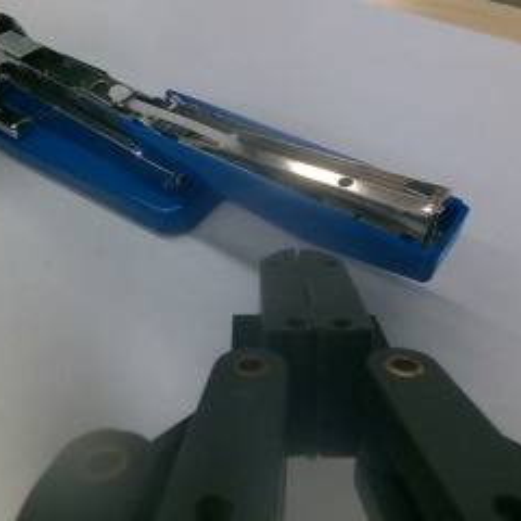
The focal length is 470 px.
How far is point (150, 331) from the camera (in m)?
0.144
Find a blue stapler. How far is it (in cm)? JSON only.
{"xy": [161, 157], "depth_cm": 16.4}
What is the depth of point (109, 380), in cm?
13.4
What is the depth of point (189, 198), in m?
0.167
